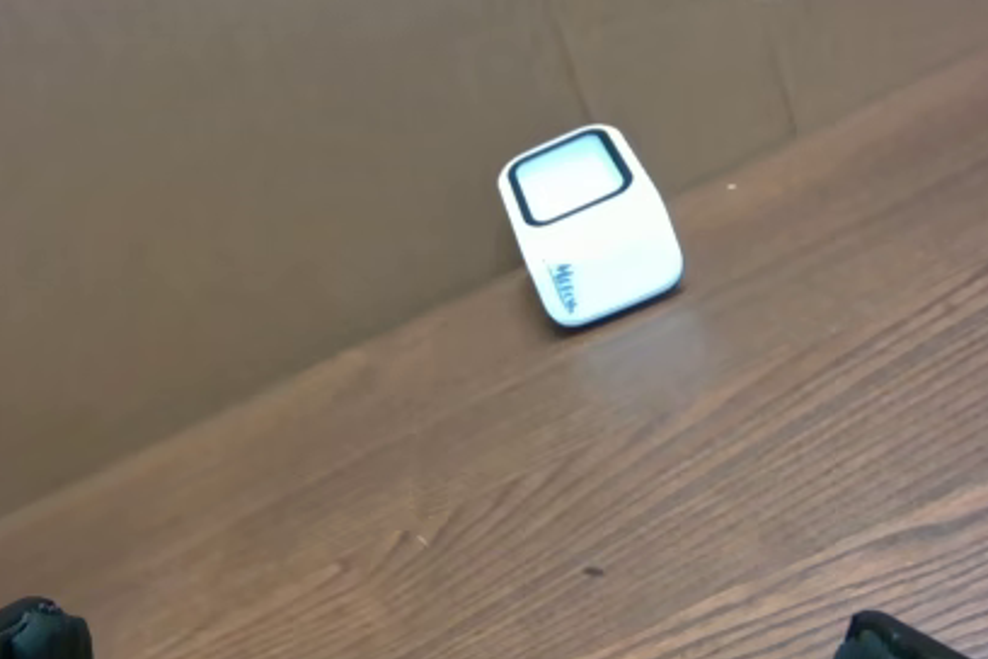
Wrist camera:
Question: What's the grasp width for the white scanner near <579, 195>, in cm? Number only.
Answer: 9

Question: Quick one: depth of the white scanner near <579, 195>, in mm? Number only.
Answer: 490

